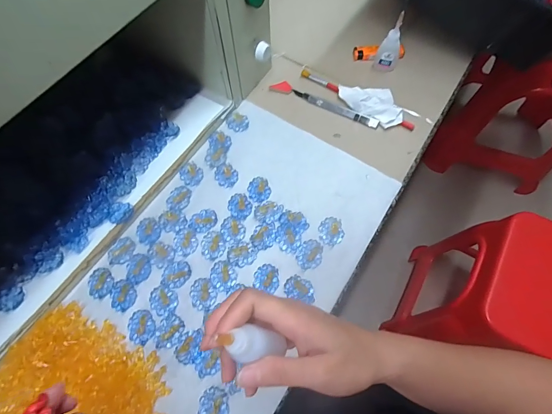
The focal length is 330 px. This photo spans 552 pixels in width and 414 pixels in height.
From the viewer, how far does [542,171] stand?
1.162 metres

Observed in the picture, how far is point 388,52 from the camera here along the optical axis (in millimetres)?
514

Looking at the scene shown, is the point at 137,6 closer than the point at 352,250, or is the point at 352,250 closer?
the point at 137,6

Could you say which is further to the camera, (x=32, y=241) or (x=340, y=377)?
(x=32, y=241)

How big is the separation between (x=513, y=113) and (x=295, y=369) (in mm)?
1659

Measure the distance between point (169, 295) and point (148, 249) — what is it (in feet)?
0.223

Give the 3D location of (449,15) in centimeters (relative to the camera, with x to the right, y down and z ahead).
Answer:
(26.7, -29.7, 51.6)

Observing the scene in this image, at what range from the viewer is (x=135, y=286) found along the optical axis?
1.294 feet

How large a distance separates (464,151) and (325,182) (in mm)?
986

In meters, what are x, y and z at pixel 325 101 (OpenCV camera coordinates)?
(0.077, -0.165, 0.513)

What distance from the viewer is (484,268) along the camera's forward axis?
0.692 meters

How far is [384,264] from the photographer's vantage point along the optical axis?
3.742 ft

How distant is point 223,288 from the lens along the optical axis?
0.392 metres

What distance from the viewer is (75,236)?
1.295 feet

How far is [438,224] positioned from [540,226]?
0.556 meters

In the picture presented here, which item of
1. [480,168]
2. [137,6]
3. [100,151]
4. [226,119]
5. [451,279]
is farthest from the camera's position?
[480,168]

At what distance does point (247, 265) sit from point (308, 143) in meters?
0.201

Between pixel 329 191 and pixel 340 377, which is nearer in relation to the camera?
pixel 340 377

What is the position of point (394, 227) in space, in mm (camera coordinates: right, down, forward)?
(421, 73, 1178)

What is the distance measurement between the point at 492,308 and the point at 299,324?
56.6 centimetres

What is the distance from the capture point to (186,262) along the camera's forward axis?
0.408 m

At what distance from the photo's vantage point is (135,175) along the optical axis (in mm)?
439

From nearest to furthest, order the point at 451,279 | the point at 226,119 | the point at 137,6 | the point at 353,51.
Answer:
1. the point at 137,6
2. the point at 226,119
3. the point at 353,51
4. the point at 451,279
